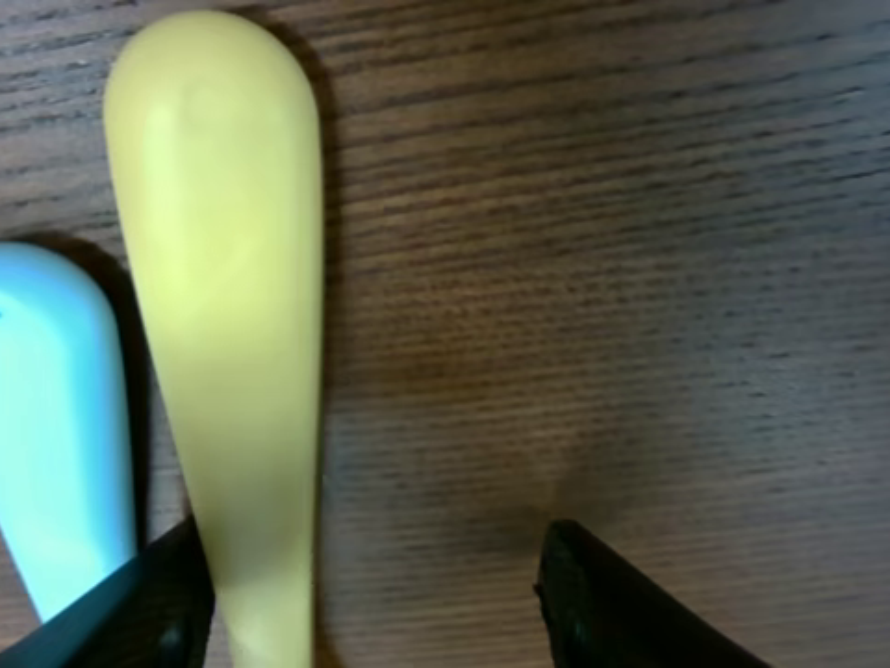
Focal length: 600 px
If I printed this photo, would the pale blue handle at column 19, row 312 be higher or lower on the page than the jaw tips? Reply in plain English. The pale blue handle at column 19, row 312 is higher in the photo.
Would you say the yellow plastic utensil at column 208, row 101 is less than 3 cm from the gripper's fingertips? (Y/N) N
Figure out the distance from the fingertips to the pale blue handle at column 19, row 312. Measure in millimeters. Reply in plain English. The pale blue handle at column 19, row 312 lies roughly 61 mm from the fingertips.
